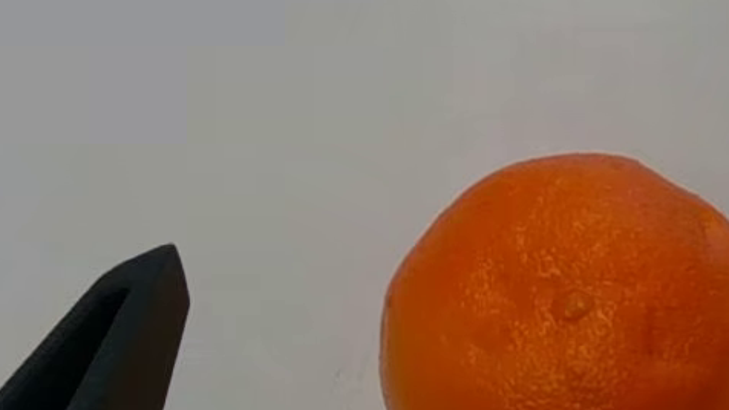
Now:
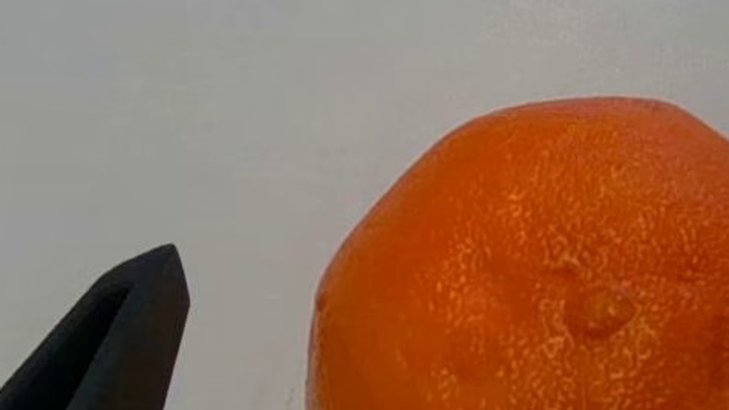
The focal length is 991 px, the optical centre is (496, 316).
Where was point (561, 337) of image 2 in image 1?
[548, 322]
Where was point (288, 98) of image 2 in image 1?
[350, 138]
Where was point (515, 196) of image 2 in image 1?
[518, 229]
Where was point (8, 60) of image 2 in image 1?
[127, 110]
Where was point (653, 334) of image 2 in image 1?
[607, 320]
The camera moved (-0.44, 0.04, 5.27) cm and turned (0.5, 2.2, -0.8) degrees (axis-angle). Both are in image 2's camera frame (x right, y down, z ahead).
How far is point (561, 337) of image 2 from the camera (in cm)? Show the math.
Match in image 1: (548, 322)
Lens distortion: small
Corrected for the turn = (548, 322) rotated by (-0.5, -2.2, 0.8) degrees = (510, 331)
Parallax in x = 510 - 561 = -51 px
Pixels from centre = 510 - 496 = 14 px
Depth = (focal length * move right - pixels from centre * move ahead) / parallax = (991 * (-0.44) - 14 * 5.27) / (-51) = (-436.04 - 73.78) / (-51) = -509.82 / (-51) = 10.0 cm
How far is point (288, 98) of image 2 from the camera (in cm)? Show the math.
Match in image 1: (350, 138)
Lens distortion: small
Corrected for the turn = (350, 138) rotated by (-0.5, -2.2, 0.8) degrees = (314, 144)
Parallax in y = 144 - 98 = 46 px
Pixels from centre = 144 - 316 = -172 px
Depth = (focal length * move down - pixels from centre * move ahead) / parallax = (991 * 0.04 - (-172) * 5.27) / 46 = (39.64 - (-906.44)) / 46 = 946.08 / 46 = 20.6 cm
